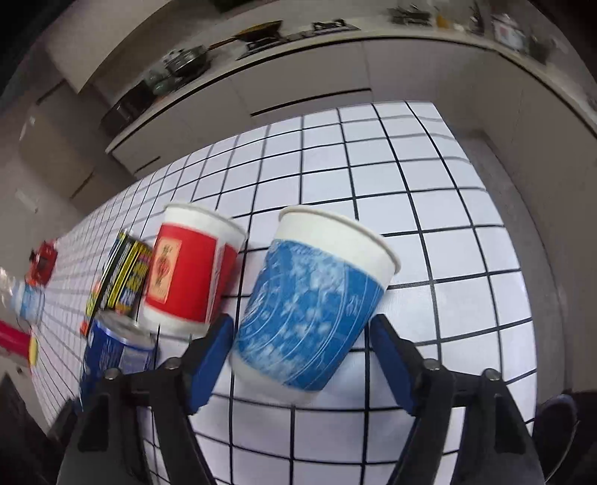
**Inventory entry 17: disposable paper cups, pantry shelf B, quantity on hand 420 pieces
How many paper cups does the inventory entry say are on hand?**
420 pieces

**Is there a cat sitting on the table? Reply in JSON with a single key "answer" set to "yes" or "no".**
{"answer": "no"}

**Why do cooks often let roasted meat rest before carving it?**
Resting helps the meat hold on to its juices when it is cut.

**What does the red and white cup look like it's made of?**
Paper or thin card

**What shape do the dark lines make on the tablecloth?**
They cross to form a grid of squares.

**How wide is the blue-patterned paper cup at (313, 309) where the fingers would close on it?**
0.059 m.

